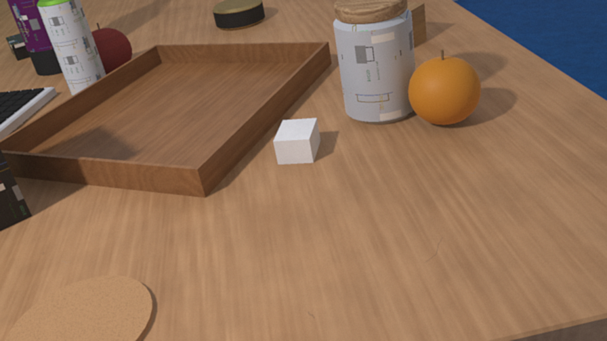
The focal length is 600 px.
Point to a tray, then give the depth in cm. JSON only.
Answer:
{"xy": [168, 117], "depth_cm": 71.6}

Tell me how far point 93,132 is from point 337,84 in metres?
0.29

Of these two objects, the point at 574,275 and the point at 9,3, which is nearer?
the point at 574,275

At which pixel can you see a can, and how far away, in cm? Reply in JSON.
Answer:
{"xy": [72, 42], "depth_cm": 79.1}

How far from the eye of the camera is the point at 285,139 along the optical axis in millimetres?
565

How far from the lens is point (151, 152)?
2.102 ft

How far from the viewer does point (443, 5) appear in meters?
0.93

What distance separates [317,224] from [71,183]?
0.929ft

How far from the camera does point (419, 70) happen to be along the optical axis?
0.57 metres

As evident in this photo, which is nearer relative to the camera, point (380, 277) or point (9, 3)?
point (380, 277)

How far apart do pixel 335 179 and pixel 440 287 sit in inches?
6.57

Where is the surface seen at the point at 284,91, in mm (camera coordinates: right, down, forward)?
(-22, -88, 673)

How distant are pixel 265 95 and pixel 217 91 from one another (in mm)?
73

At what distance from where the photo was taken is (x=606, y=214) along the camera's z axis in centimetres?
43.5

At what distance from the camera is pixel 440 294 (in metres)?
0.39

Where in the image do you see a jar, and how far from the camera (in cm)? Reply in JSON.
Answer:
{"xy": [374, 58], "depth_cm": 57.5}

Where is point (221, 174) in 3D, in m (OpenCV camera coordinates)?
(-0.077, 0.004, 0.569)

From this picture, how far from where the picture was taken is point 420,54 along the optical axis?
0.77 meters

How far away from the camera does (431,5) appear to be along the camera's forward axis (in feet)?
3.08

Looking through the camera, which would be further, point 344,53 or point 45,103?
point 45,103
